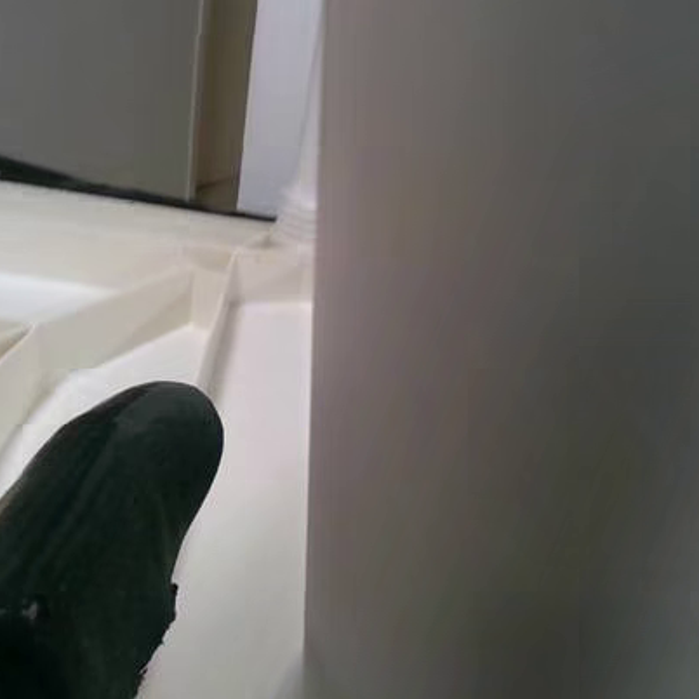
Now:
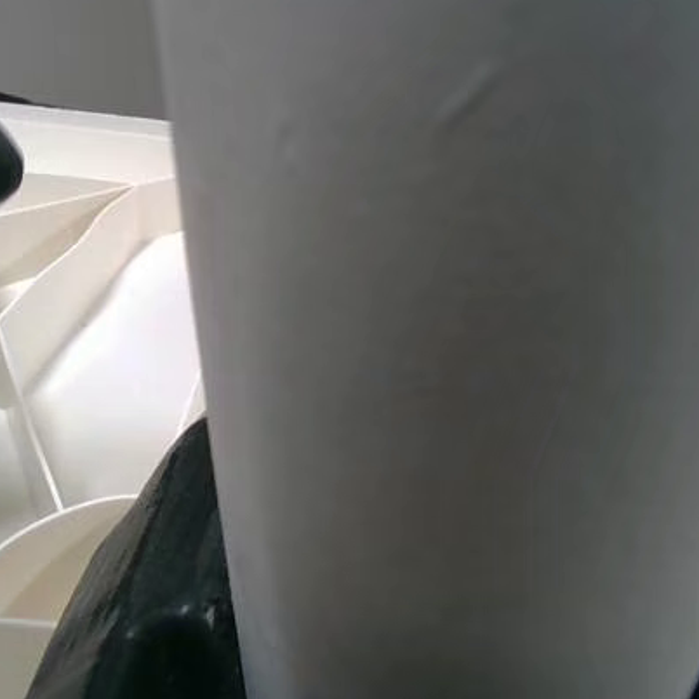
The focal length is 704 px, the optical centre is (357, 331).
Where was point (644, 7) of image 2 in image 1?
out of view
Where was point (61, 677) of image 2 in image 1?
on the gripper
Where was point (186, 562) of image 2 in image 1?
on the gripper
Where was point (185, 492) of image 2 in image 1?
on the gripper
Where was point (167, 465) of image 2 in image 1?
on the gripper
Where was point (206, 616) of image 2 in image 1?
on the gripper
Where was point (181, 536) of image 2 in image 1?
on the gripper
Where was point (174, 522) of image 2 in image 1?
on the gripper
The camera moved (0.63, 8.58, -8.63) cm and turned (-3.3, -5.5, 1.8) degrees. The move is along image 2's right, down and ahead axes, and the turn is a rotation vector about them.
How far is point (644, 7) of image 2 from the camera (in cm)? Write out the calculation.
Match in image 1: out of view, so can't triangulate
Depth ≈ 4.0 cm
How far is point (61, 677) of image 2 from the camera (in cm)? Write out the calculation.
Match in image 1: it moves with the camera, so can't triangulate
Depth ≈ 5.6 cm
